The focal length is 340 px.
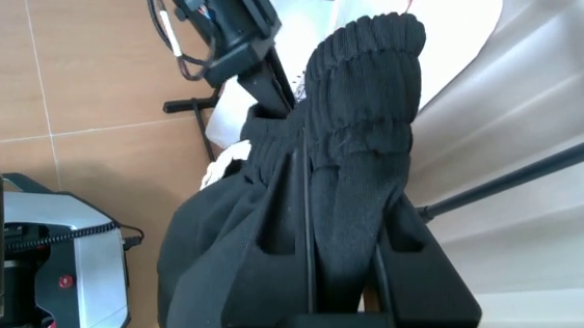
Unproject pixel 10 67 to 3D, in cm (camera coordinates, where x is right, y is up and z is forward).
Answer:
(-98.7, 33.8, 119.0)

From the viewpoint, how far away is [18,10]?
128.1cm

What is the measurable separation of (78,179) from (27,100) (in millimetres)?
337

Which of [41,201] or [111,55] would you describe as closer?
[41,201]

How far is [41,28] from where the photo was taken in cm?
128.8

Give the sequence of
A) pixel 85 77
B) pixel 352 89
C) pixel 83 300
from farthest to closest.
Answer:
pixel 85 77
pixel 83 300
pixel 352 89

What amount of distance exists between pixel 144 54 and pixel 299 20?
3.164 feet

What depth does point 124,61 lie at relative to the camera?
1369 millimetres

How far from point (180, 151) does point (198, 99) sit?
25.6cm

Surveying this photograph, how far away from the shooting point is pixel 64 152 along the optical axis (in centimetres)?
115.1

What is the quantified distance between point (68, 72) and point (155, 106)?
324mm

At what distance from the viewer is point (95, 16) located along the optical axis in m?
1.40

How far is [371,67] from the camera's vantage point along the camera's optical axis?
0.437 feet

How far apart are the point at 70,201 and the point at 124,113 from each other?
19.43 inches

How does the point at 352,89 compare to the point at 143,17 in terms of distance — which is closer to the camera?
the point at 352,89

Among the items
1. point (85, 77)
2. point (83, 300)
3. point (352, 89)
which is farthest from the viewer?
point (85, 77)

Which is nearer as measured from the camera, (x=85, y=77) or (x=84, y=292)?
(x=84, y=292)

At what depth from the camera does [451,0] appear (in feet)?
2.30

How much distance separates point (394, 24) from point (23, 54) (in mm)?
1525

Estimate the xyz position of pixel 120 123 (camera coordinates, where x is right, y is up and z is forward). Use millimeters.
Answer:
(-644, 154, 1265)

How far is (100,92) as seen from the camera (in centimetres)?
128.0

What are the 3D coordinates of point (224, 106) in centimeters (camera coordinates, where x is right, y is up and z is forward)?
(-18.9, 16.3, 94.9)

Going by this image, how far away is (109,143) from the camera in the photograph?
48.06 inches
